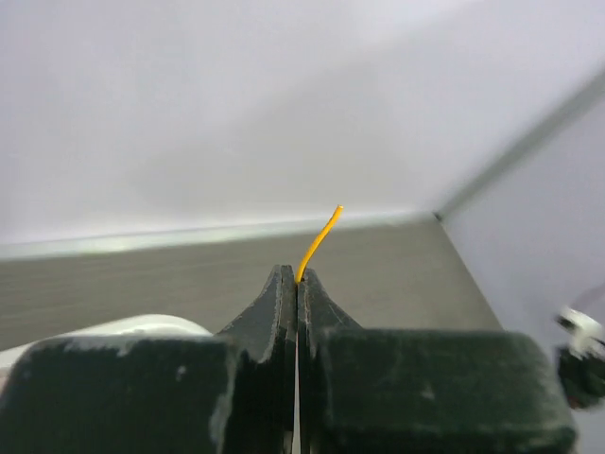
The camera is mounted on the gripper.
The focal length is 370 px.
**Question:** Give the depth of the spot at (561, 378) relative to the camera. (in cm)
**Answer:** 62.8 centimeters

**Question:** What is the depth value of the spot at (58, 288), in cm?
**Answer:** 52.8 centimeters

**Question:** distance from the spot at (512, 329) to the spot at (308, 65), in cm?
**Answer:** 79.3 centimeters

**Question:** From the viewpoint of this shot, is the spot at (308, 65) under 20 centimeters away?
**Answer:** no

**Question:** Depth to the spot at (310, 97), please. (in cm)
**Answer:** 51.5 centimeters

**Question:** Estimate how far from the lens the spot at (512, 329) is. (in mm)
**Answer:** 888 millimeters

